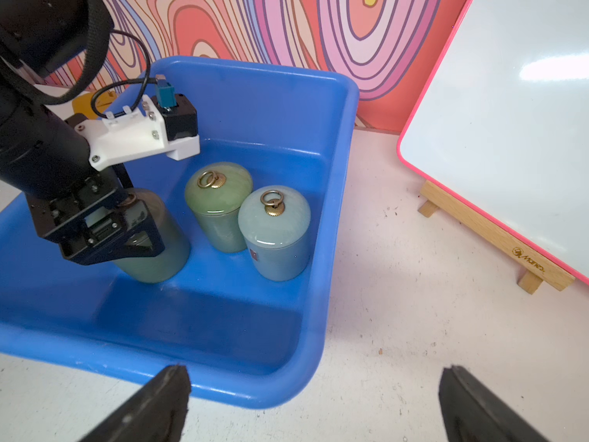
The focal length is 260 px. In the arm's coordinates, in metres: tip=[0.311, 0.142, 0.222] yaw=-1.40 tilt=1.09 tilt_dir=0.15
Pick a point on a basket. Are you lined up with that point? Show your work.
Basket: at (221, 384)
Spot straight below the gripper: (315, 416)
Gap right in the image ≈ -0.064 m
Gap up in the image ≈ 0.011 m
Image right, in the arm's axes = (cos(yaw), sin(yaw)) = (cos(-1.40), sin(-1.40)) = (0.170, -0.985)
Image up, in the arm's axes = (-sin(yaw), cos(yaw)) = (0.985, 0.170)
Move = gap right × image right + gap up × image up = -0.064 × (0.170, -0.985) + 0.011 × (0.985, 0.170) = (0.000, 0.065) m
New position = tip + move = (0.311, 0.142) + (0.000, 0.065) = (0.311, 0.207) m
Length of the move = √(0.000² + 0.065²) = 0.065 m
Lined up (within 0.02 m)? 0.065 ≥ 0.02, so no
